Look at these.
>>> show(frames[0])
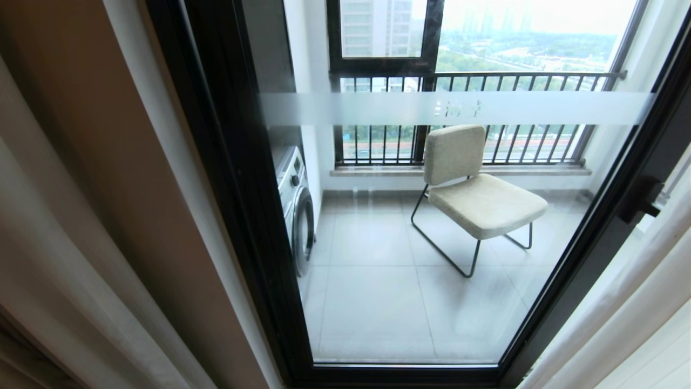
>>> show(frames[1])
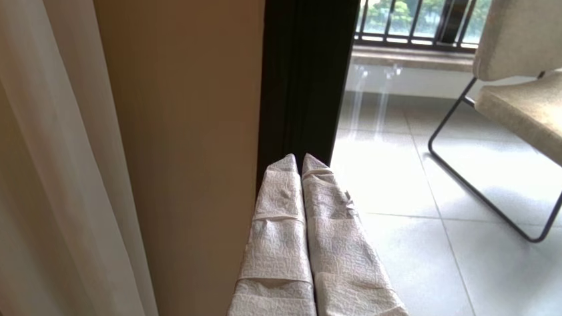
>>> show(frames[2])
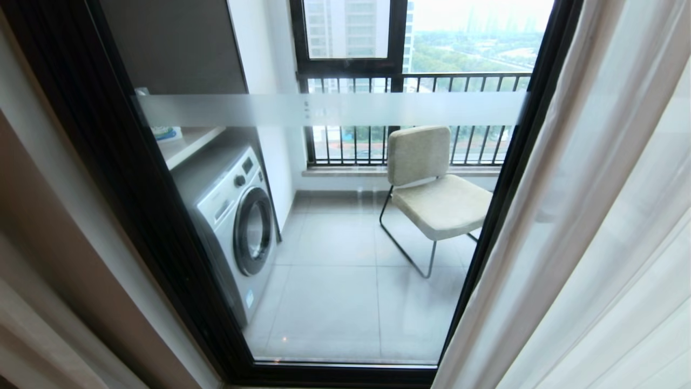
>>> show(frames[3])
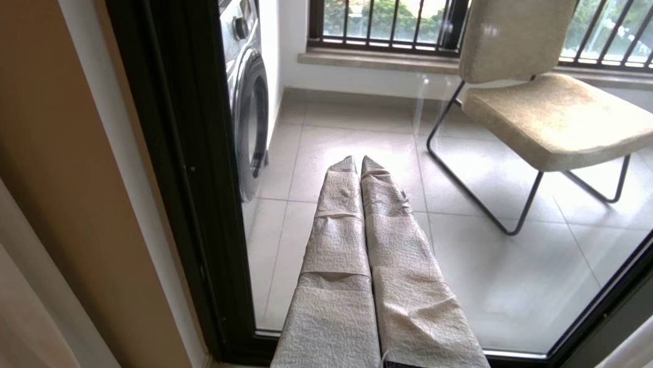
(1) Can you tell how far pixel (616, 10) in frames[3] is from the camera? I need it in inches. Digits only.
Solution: 78.6
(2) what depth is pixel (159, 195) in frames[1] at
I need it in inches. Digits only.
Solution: 22.0
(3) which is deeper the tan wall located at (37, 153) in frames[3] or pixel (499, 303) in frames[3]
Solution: pixel (499, 303) in frames[3]
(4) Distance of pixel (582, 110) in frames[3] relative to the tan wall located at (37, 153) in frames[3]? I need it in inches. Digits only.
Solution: 69.3
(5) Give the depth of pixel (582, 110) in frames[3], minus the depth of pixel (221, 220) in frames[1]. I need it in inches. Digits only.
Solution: 39.9
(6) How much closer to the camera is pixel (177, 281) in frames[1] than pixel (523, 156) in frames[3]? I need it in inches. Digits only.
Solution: 30.2
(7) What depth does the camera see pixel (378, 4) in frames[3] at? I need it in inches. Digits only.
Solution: 80.7
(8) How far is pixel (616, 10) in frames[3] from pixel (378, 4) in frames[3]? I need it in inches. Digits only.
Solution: 45.1
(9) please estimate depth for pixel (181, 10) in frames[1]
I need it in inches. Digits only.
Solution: 16.8
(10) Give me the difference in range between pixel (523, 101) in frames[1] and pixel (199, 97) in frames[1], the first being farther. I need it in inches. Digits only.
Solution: 45.8
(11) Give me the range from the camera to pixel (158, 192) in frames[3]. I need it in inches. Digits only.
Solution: 27.7
